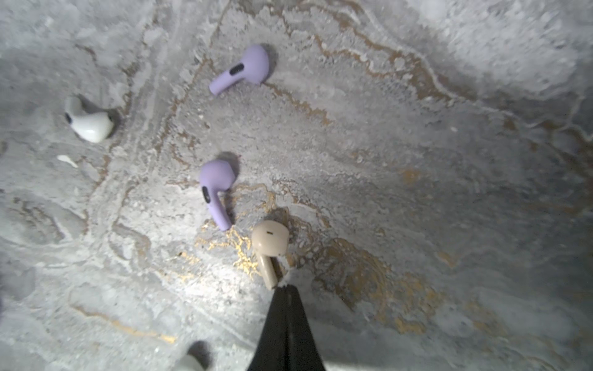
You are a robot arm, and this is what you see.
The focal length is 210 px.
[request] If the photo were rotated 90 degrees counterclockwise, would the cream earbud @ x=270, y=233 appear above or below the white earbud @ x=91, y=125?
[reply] Above.
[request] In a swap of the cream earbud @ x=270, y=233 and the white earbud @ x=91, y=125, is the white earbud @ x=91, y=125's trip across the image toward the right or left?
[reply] Right.
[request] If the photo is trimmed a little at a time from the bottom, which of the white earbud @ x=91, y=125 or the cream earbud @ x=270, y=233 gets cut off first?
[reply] The cream earbud.
